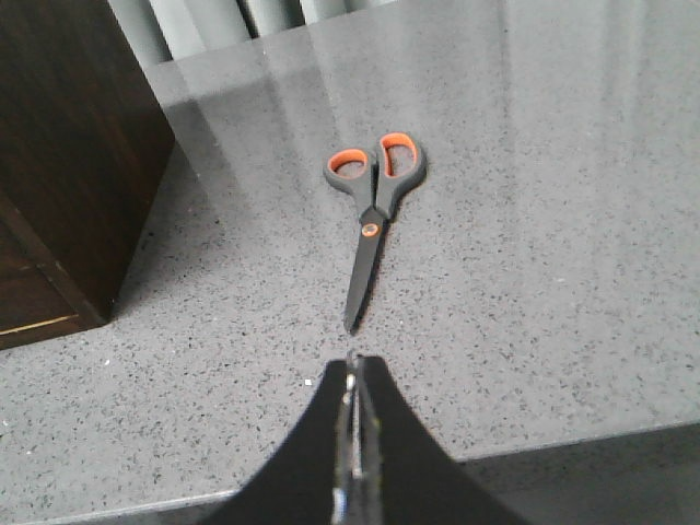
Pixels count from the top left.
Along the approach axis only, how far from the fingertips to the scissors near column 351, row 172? 31.5 centimeters.
